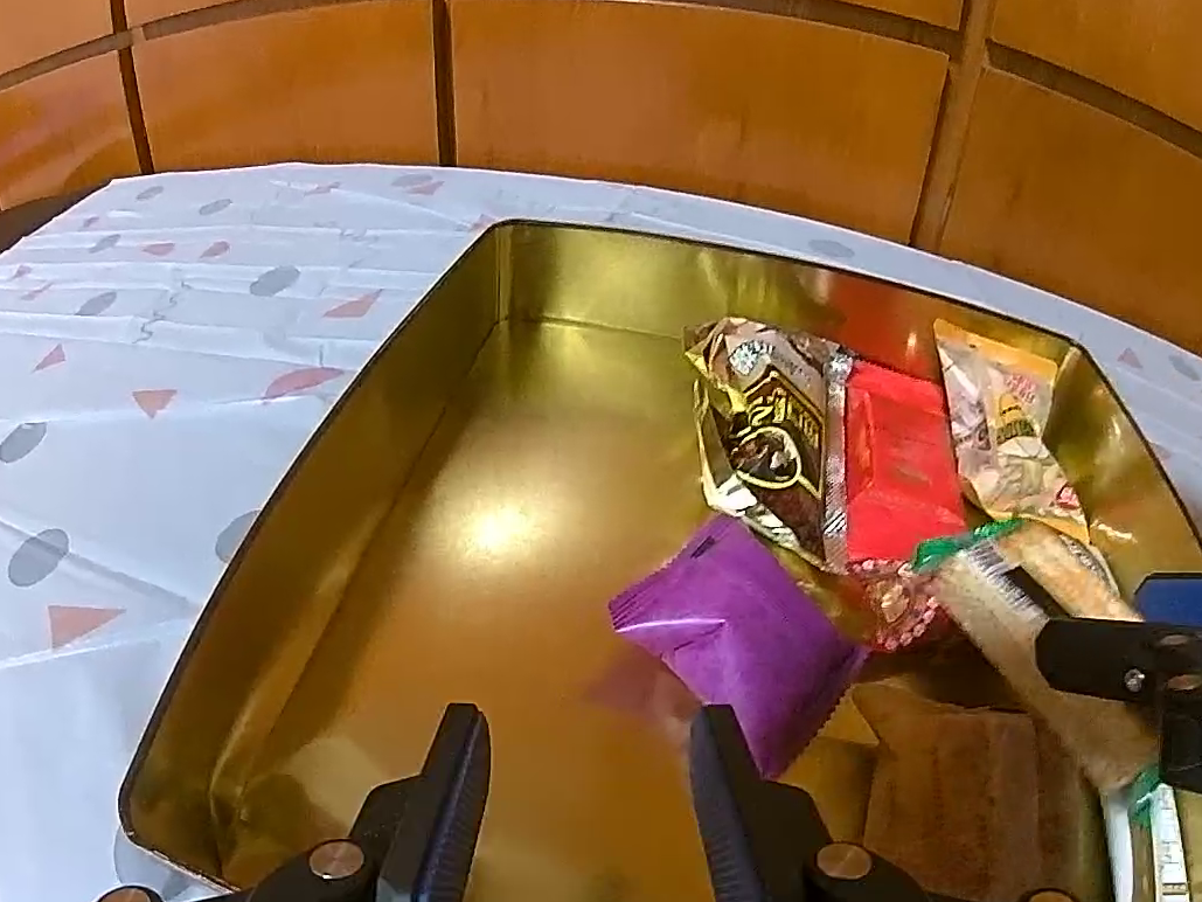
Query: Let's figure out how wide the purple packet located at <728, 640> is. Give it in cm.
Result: 3.9 cm.
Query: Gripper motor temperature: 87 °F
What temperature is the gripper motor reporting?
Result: 87 °F
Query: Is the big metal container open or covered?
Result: Open at the top
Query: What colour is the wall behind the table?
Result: The wall is an orange-brown colour.
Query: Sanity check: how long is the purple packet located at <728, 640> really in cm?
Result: 6.0 cm.
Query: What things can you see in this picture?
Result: I can see a shiny metal tray, several snack-style packets, a patterned tablecloth, black gripper fingers and a panelled wall.
